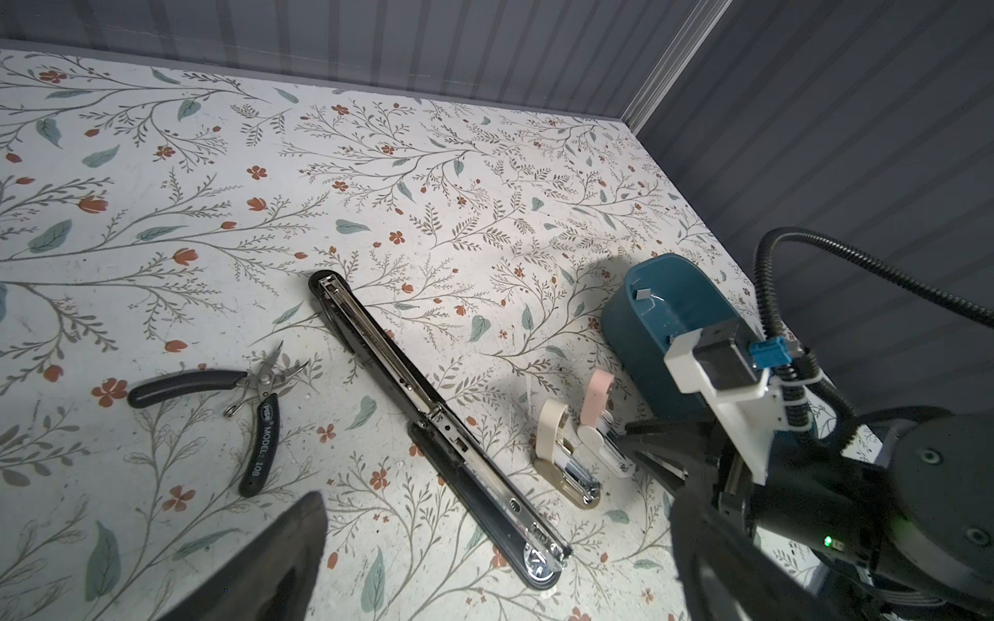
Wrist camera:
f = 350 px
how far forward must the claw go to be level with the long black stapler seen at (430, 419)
Close to 138 mm.
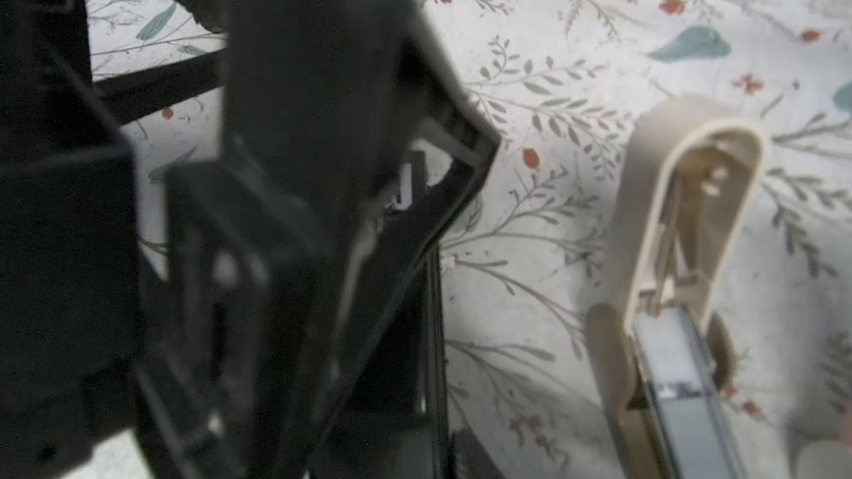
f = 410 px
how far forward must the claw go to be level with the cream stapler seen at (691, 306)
Close to 28 mm.
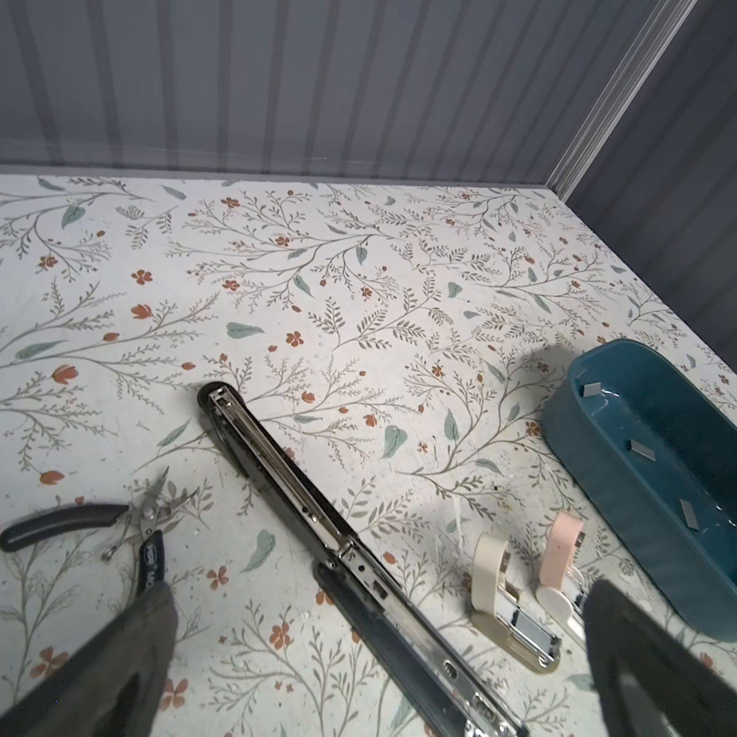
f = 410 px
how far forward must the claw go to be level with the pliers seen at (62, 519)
Close to 116 mm.
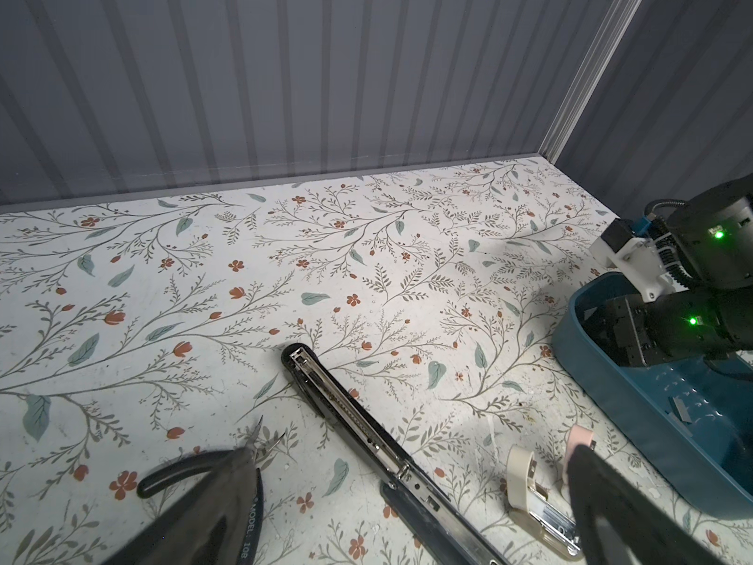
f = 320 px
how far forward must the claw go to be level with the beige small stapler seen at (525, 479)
Close to 82 mm.
